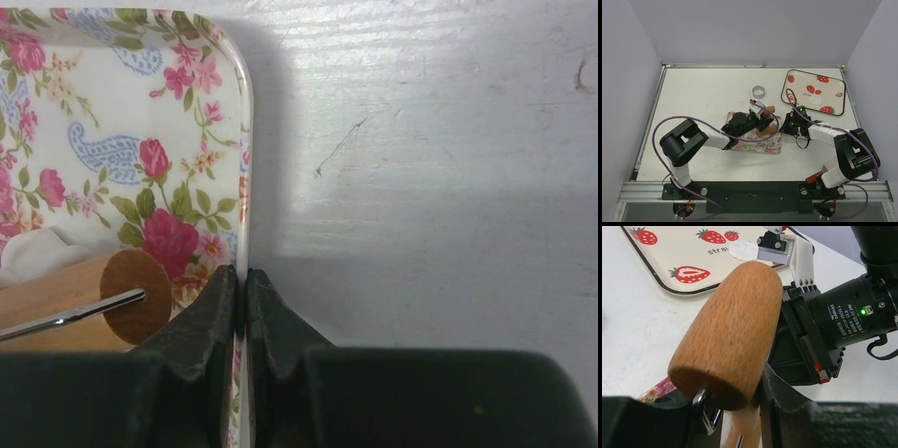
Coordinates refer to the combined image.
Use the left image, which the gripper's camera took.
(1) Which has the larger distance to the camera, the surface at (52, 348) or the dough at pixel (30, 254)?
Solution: dough at pixel (30, 254)
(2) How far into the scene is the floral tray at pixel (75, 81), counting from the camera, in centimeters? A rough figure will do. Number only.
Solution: 14
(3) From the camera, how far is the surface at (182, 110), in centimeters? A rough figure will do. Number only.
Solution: 14
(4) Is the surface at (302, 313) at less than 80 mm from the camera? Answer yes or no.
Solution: No.
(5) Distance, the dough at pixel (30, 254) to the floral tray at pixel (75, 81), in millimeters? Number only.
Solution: 72
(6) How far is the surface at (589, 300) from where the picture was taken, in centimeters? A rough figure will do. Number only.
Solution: 12
